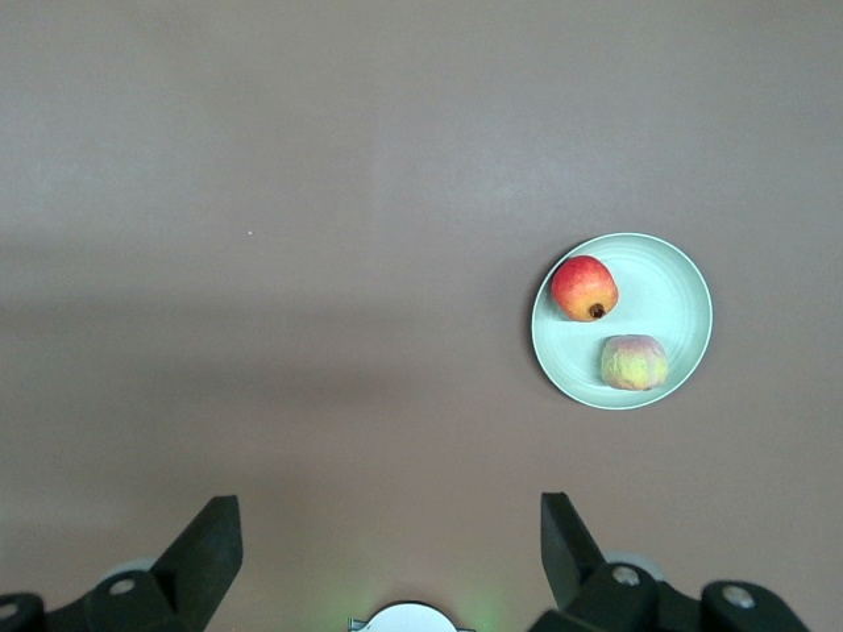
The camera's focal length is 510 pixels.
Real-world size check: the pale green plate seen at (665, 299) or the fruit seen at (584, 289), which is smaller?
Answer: The fruit.
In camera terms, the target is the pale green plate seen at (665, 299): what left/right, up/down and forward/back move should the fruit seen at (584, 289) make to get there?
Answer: 12.2 cm to the right, 1.0 cm down, 5.6 cm forward.
